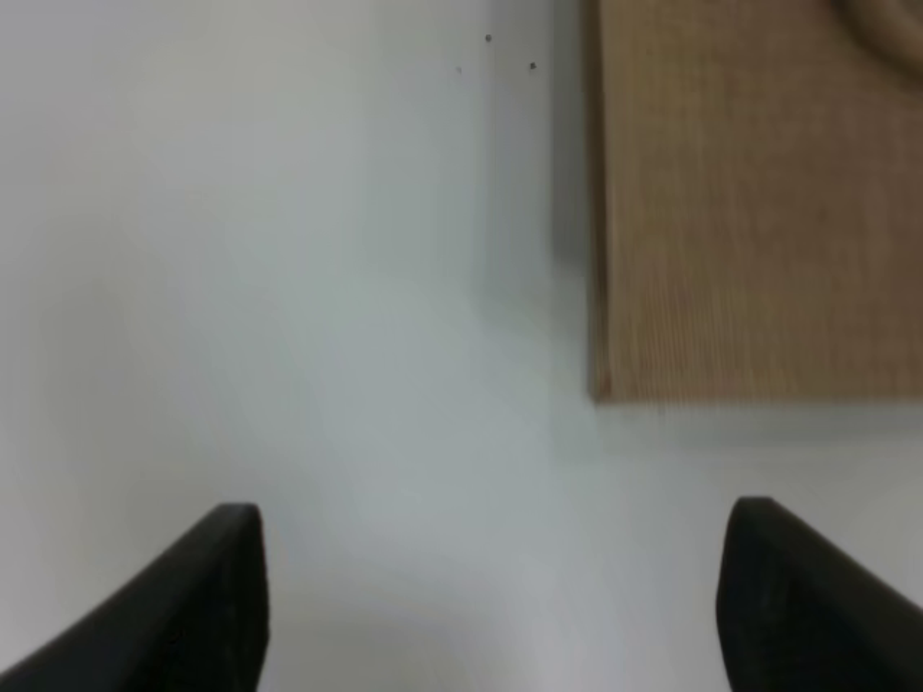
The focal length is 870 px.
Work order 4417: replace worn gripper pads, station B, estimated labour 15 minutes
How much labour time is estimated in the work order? 15 minutes
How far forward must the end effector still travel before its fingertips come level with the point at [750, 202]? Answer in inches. approximately 9.6 inches
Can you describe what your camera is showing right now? A brown, flat, straight-edged object lies on a pale, smooth surface at the upper right, with the two dark tips of my gripper at the bottom and a few small dark specks near the top.
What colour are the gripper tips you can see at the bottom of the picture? They are black.
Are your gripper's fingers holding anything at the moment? No, there is nothing between them.
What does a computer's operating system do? It manages the computer's hardware and lets other programs run on it.
